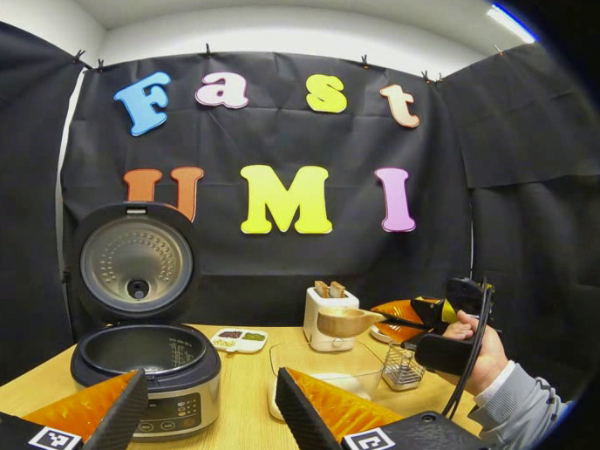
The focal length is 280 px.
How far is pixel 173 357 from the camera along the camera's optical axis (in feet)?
1.413

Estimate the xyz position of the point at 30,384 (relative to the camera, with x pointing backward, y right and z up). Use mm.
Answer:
(-251, -492, -346)

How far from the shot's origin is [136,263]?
0.422m

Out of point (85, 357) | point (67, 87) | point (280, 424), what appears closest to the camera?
point (85, 357)

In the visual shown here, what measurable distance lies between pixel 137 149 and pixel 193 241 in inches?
30.75

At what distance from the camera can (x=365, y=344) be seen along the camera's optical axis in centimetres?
74.3

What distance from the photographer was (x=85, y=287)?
0.361 m

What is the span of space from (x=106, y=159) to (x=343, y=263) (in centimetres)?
106.5

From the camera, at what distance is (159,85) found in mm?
997

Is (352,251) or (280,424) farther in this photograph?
(352,251)

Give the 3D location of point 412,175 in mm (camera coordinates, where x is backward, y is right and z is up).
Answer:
(-1095, 480, 238)

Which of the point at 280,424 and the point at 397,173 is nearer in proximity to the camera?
the point at 280,424

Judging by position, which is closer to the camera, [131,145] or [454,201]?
[131,145]

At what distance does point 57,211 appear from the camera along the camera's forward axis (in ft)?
2.675

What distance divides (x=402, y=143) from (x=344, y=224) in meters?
0.494

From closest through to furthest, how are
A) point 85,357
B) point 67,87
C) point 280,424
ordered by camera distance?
point 85,357, point 280,424, point 67,87

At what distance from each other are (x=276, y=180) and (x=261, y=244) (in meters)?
0.283

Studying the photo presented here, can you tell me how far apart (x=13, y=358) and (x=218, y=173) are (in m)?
1.183

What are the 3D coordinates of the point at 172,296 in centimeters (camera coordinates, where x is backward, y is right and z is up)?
(-45.7, -23.2, -15.1)

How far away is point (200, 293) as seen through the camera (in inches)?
37.10

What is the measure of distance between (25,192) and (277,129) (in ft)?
3.415

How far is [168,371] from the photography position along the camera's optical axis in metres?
0.289

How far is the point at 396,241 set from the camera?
1.074 meters
